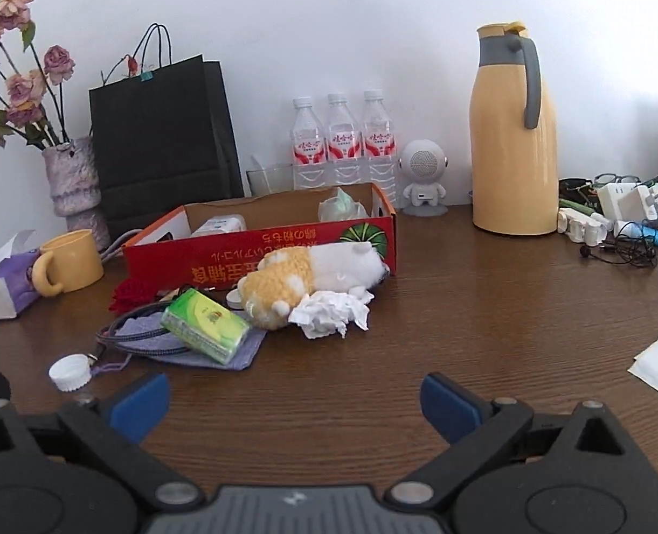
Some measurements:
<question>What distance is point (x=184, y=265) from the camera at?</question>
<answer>Around 45.4 centimeters</answer>
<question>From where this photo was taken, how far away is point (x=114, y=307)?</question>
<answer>Around 42.1 centimeters</answer>
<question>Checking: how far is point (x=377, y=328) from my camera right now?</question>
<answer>Around 35.7 centimeters</answer>
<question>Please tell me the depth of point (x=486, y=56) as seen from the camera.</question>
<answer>Around 50.2 centimeters</answer>
